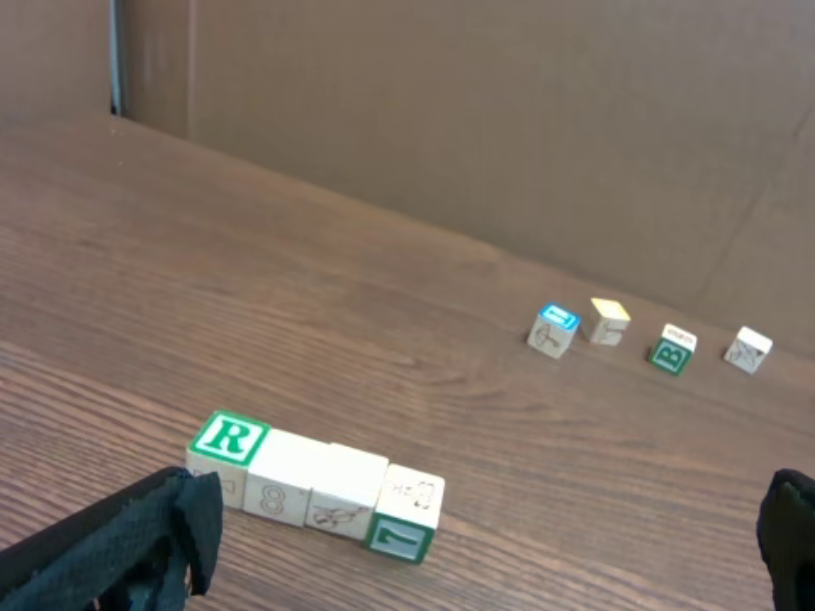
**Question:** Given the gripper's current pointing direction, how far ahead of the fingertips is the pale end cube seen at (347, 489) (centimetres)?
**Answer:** 12.2

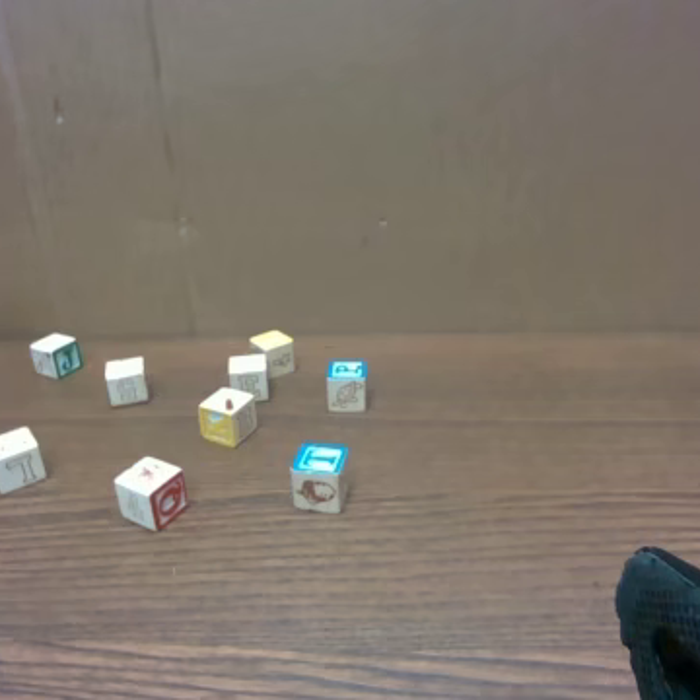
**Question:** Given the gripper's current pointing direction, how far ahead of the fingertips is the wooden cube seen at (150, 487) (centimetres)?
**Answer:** 23.6

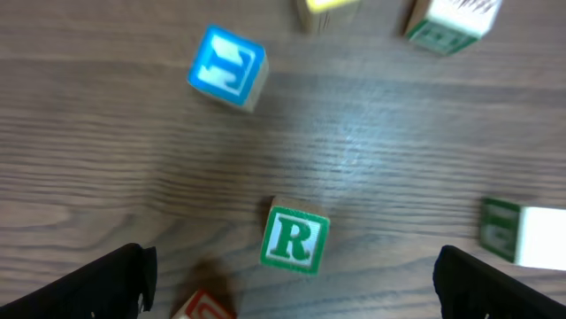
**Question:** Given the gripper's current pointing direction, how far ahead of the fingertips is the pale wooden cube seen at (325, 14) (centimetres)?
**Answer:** 9.1

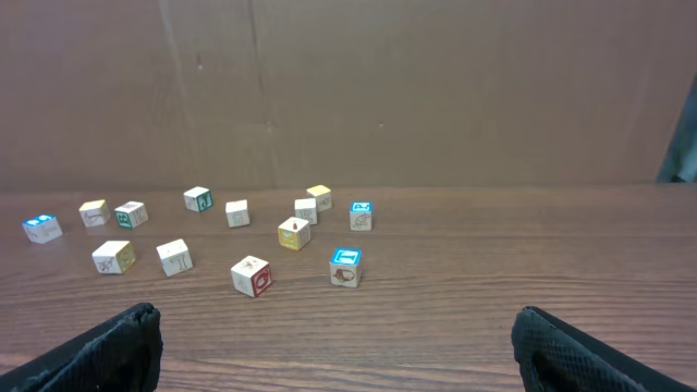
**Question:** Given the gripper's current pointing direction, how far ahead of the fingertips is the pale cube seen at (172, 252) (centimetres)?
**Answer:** 28.3

